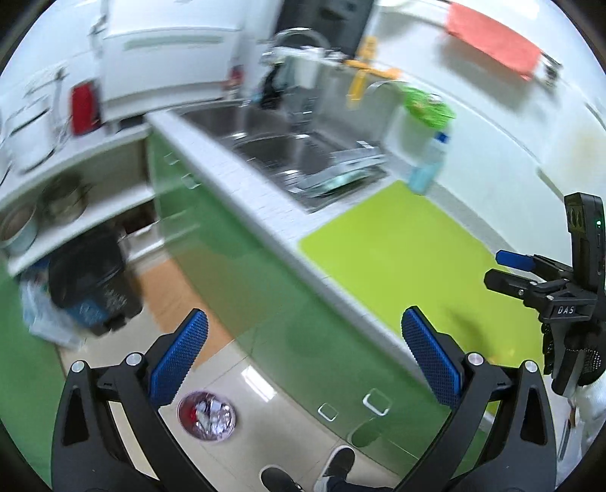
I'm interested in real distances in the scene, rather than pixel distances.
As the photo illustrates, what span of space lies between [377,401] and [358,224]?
0.395m

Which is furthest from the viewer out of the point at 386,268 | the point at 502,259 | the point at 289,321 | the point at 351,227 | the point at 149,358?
the point at 289,321

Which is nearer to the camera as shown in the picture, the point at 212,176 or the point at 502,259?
the point at 502,259

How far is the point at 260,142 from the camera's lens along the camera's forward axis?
66.1cm

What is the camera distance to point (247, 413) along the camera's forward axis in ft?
2.604

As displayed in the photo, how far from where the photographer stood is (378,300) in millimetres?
334

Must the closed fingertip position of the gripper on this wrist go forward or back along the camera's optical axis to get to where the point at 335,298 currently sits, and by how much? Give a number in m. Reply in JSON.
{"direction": "forward", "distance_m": 0.209}

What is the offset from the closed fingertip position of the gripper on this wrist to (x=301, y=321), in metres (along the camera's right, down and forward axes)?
(-0.003, 0.122, 0.327)

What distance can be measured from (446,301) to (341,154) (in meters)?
0.364

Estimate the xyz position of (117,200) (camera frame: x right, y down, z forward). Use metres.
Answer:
(-0.906, -0.220, 0.854)

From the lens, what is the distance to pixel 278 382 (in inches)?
34.21

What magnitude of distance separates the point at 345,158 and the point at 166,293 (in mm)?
1114

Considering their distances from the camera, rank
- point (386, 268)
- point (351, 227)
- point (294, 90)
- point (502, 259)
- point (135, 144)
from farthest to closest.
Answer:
point (135, 144), point (294, 90), point (351, 227), point (386, 268), point (502, 259)

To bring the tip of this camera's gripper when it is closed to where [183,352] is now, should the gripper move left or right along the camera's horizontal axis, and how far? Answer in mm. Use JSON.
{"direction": "left", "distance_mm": 50}

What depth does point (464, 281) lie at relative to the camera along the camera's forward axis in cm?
42.5

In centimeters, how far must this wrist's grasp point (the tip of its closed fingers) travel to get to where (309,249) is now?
24.2

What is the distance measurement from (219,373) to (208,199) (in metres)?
0.798

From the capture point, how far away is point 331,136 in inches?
32.06

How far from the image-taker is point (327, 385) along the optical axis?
53.8 cm

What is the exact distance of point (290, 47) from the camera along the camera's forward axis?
29.27 inches

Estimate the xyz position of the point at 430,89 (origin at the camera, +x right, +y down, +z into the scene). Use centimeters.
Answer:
(38.7, -47.4, 51.2)

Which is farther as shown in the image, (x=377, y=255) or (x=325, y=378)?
(x=325, y=378)

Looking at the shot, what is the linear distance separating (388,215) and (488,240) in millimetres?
408

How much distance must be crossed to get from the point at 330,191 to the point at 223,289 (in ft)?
1.576

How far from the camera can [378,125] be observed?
690 mm

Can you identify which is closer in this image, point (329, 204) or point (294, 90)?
point (329, 204)

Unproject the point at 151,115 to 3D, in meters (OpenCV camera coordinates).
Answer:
(-0.569, -0.484, 0.635)
